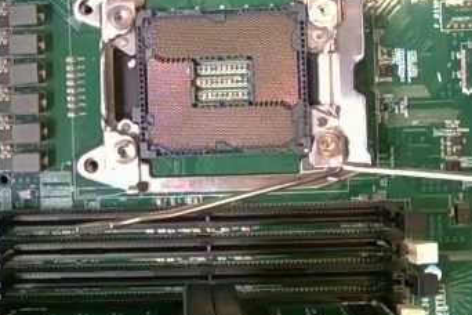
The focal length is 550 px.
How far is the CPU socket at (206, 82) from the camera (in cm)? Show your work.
Physical size ≈ 8.5 cm
Opposite edges: (102, 86), (353, 78)
Apparent size = √((353 − 102)² + (86 − 78)²) = 251 px
Distance = focal length × physical size / apparent size = 550 × 8.5 / 251 = 18.6 cm
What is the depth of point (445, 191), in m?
0.188
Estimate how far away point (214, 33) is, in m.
0.191
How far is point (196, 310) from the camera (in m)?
0.127
